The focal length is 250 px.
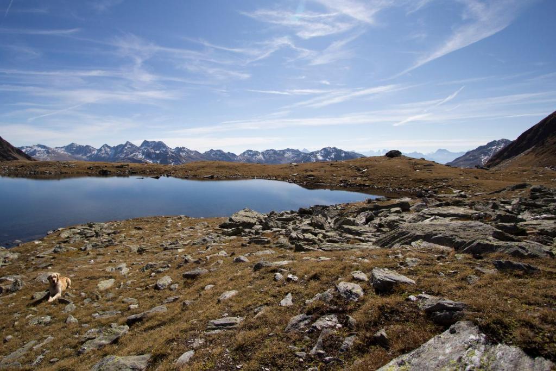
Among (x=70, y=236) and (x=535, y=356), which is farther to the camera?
(x=70, y=236)

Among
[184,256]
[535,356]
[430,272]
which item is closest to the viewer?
[535,356]

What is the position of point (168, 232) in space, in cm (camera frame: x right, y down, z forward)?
(-1629, 692, 3762)

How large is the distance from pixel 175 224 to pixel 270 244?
24615 mm

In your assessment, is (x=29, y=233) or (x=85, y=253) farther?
(x=29, y=233)

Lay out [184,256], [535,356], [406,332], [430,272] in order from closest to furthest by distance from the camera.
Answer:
1. [535,356]
2. [406,332]
3. [430,272]
4. [184,256]

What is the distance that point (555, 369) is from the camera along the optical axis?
578 centimetres

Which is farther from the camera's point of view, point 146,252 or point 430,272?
point 146,252

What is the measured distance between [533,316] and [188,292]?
51.9 ft

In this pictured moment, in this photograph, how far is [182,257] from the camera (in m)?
23.3

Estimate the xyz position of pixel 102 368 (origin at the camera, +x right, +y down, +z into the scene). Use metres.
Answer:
(-6.73, 6.99, 9.73)

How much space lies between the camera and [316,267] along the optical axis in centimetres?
1482

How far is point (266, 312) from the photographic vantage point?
447 inches

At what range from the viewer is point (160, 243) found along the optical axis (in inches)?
1232

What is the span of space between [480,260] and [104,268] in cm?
2807

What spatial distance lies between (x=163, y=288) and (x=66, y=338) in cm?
537

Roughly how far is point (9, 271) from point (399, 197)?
8226 cm

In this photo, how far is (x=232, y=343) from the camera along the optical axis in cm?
980

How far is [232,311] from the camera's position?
40.0 ft

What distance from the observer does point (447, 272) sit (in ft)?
39.0

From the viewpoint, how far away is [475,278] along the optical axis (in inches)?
425

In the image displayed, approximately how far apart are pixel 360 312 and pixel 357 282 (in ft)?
7.70

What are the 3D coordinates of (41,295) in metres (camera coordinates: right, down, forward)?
(-16.21, 7.56, 17.41)
